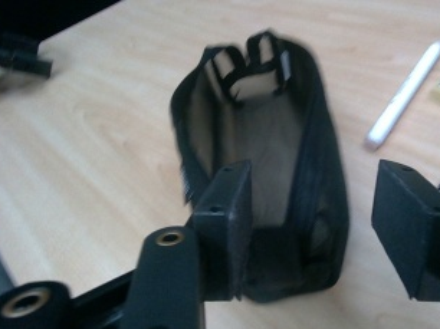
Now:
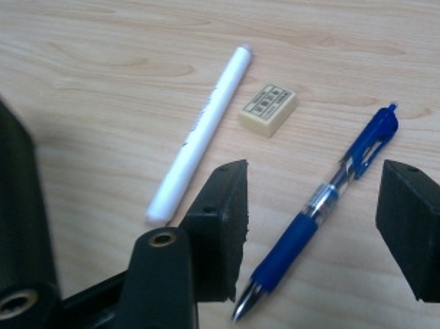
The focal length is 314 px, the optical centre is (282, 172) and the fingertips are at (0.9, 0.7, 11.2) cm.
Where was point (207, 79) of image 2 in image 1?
[404, 65]
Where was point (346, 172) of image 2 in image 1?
out of view
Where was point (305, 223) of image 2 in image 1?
out of view
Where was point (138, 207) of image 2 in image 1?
[357, 135]
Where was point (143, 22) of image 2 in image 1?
[351, 23]
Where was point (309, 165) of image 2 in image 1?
out of view
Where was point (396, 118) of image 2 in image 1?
out of view
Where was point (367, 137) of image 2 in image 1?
out of view
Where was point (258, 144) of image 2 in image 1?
out of view
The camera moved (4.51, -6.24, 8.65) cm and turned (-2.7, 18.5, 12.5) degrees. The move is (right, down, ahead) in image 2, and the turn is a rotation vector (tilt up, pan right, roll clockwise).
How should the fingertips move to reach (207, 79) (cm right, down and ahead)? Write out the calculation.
Match in image 1: (404, 65)
Lens distortion: small
With the camera's turn undone = (404, 65) rotated by (2.7, -18.5, -12.5) degrees = (273, 42)
Parallax in x = 273 − 207 = 66 px
Pixels from centre = 273 − 282 = -9 px
Depth = (focal length × move right − pixels from centre × move ahead) ÷ parallax = (314 × 4.51 − (-9) × 8.65) ÷ 66 = (1416.14 − (-77.85)) ÷ 66 = 1493.99 ÷ 66 = 22.6 cm
Right of the camera = (x − centre x) × depth ÷ focal length = (207 − 282) × 22.6 ÷ 314 = -5.4 cm
Down from the camera = (y − centre y) × depth ÷ focal length = (79 − 172) × 22.6 ÷ 314 = -6.7 cm
Offset = (right, down, depth) − fingertips = (-5.4, -6.7, 22.6) − (0.9, 0.7, 11.2) = (-6.3, -7.4, 11.4) cm
Between the fingers? no
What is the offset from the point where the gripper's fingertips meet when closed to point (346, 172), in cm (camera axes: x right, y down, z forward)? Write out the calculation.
Match in image 1: out of view, so can't triangulate
Estimated depth ≈ 16.0 cm
Right of the camera = (x − centre x) × depth ÷ focal length = (346 − 282) × 16.0 ÷ 314 = 3.3 cm
Down from the camera = (y − centre y) × depth ÷ focal length = (172 − 172) × 16.0 ÷ 314 = 0.0 cm
Offset = (right, down, depth) − fingertips = (3.3, 0.0, 16.0) − (0.9, 0.7, 11.2) = (2.4, -0.7, 4.8) cm
Between the fingers? no
